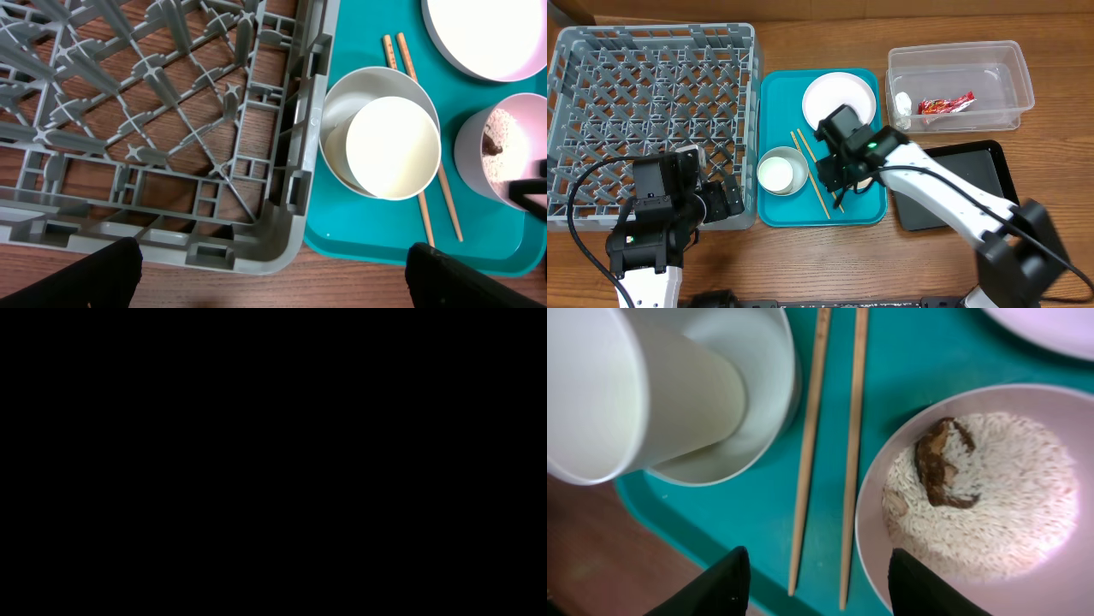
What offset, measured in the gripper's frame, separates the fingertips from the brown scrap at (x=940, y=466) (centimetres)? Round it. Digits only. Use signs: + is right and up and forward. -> (+6, +2, +4)
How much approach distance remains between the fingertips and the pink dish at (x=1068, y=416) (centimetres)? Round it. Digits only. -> 4
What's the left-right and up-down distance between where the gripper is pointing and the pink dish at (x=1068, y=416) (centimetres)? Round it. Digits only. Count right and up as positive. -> (+10, +4)
